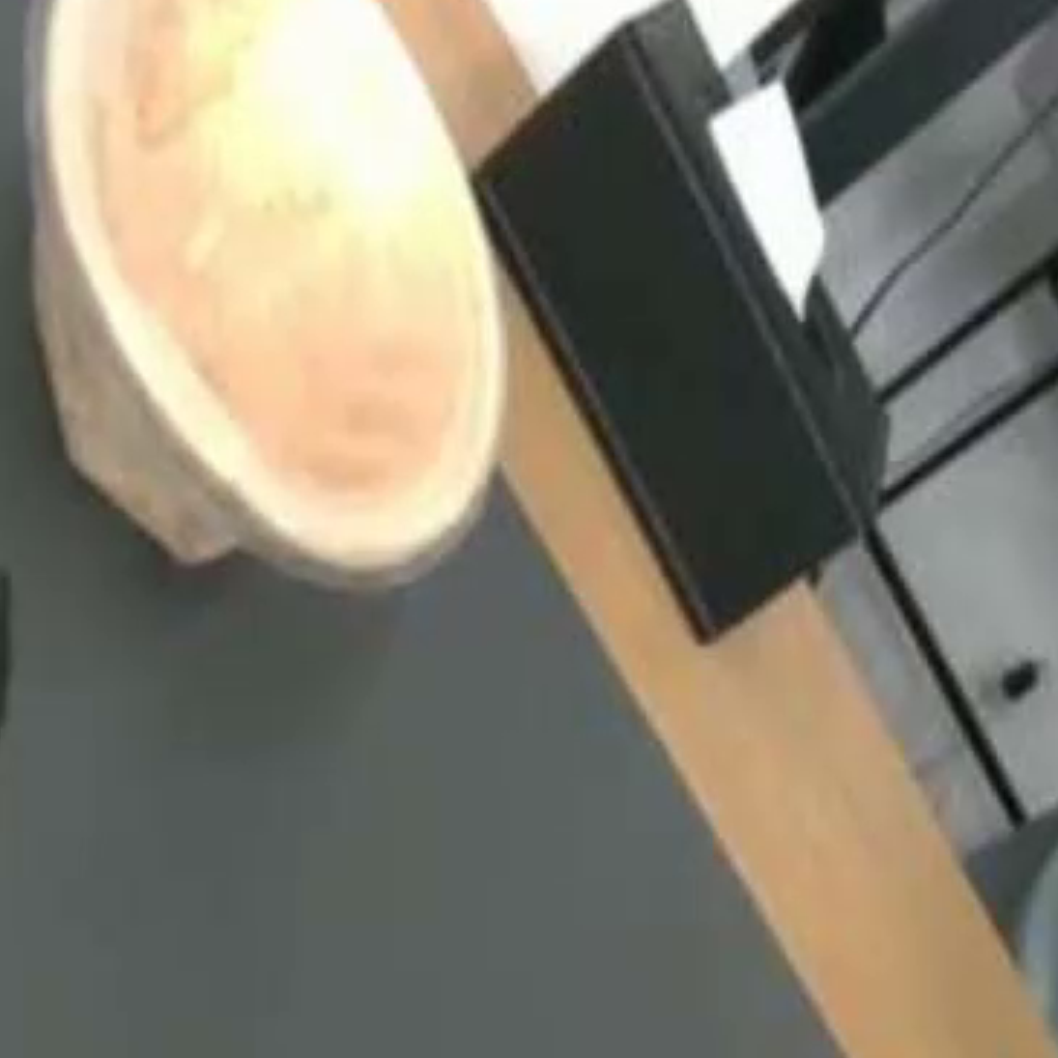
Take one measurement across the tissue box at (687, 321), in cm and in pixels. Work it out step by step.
Actual size ≈ 9.8 cm
Edge pixels: (567, 380), (778, 278)
Size in pixels = √((778 − 567)² + (380 − 278)²) = 234 px
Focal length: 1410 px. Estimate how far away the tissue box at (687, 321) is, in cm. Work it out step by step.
Distance from the camera = focal length × actual size / size in pixels = 1410 × 9.8 / 234 = 59.1 cm
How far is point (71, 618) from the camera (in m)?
0.351
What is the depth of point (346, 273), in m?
0.433
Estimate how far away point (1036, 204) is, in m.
2.794
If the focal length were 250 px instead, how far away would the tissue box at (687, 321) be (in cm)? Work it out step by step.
Distance from the camera = focal length × actual size / size in pixels = 250 × 9.8 / 234 = 10.5 cm
